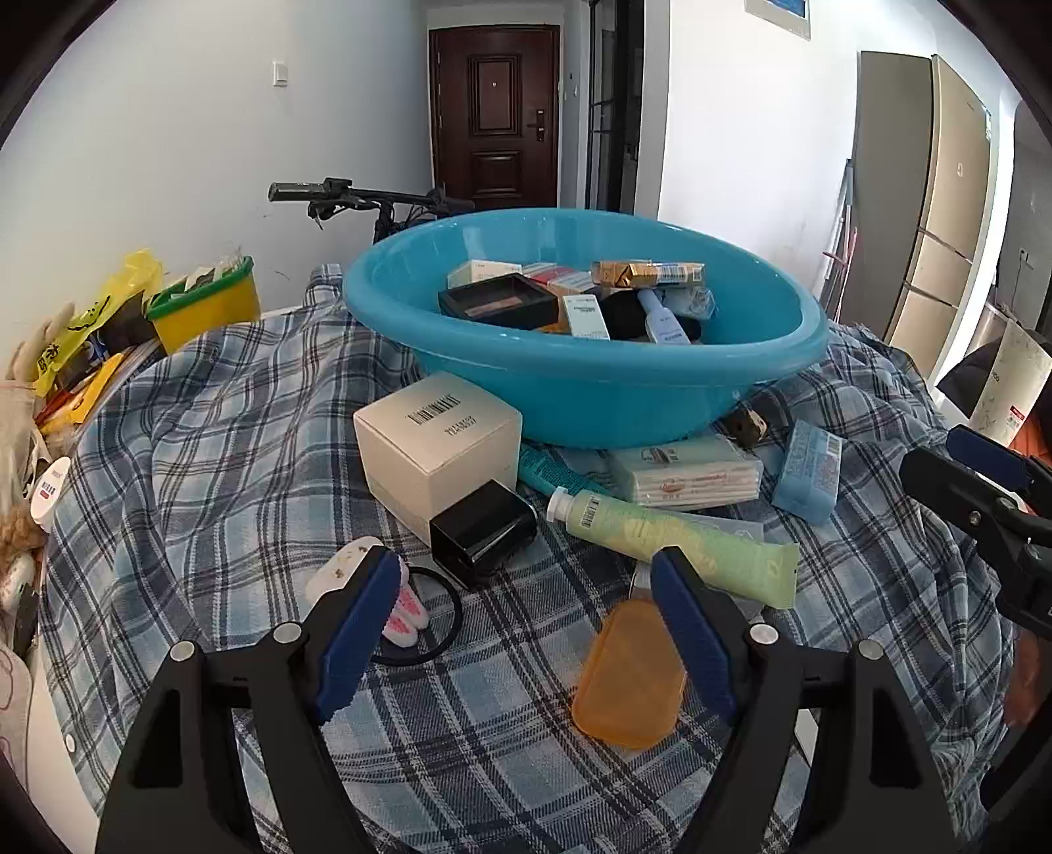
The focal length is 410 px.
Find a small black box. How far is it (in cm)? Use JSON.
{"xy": [484, 533], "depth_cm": 16.7}
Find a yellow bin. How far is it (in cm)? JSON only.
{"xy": [210, 310], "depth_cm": 31.7}
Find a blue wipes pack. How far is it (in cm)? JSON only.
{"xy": [807, 471], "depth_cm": 20.5}
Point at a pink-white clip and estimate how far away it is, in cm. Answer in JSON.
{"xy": [406, 615], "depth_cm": 15.4}
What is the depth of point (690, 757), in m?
0.117
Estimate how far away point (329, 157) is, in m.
1.138
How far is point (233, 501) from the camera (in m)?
0.195
